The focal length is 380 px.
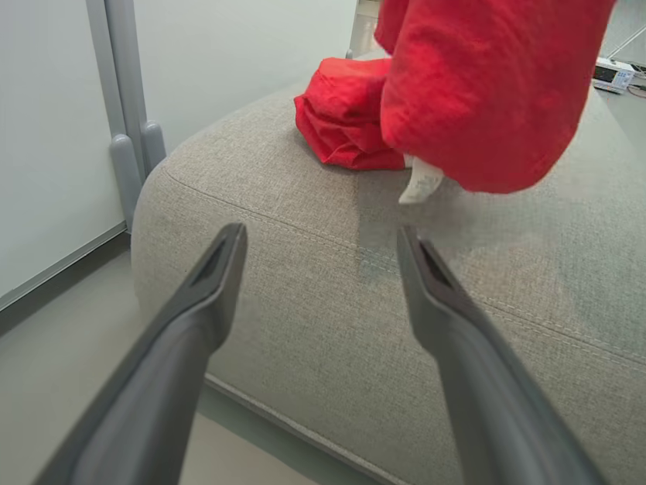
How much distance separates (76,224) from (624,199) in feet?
2.322

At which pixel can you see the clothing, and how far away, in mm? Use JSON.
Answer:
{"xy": [480, 82], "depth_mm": 199}

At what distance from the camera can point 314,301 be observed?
1.000ft

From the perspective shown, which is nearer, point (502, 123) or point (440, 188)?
point (502, 123)

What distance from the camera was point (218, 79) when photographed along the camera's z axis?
75.4cm

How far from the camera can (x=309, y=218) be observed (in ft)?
1.024

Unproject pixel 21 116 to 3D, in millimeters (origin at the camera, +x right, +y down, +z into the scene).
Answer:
(-374, -155, 439)

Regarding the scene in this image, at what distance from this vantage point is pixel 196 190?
342 mm

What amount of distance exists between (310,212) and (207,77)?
1.823 ft

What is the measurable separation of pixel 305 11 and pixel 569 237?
3.093 ft

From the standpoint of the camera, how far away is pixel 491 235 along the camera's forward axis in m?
0.300

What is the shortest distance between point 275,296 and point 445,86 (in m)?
0.202

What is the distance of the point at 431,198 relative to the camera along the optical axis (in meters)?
0.321

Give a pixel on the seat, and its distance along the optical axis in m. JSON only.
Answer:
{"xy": [551, 338], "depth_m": 0.264}

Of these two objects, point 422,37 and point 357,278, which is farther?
point 357,278

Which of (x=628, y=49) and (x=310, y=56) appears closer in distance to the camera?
(x=310, y=56)

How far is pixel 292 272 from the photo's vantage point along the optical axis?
30.8 centimetres

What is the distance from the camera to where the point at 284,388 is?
366 millimetres

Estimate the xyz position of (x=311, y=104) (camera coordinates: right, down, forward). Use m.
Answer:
(-0.009, -0.124, 0.332)
